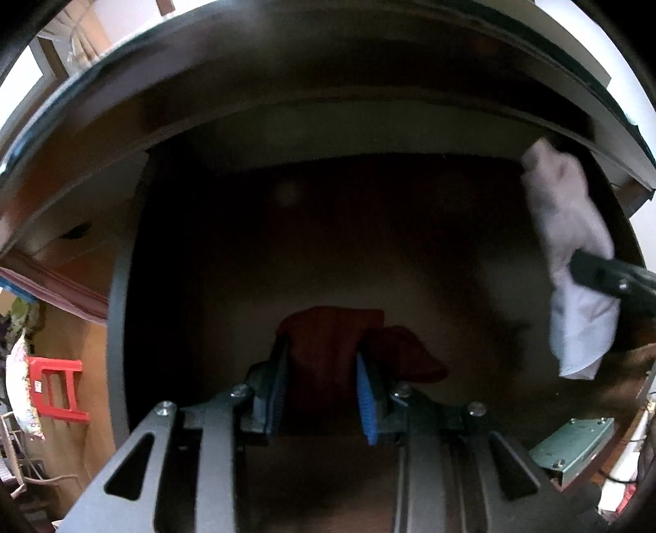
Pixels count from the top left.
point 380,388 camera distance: 81 mm
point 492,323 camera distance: 138 mm
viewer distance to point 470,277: 149 mm
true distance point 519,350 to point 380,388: 127 mm
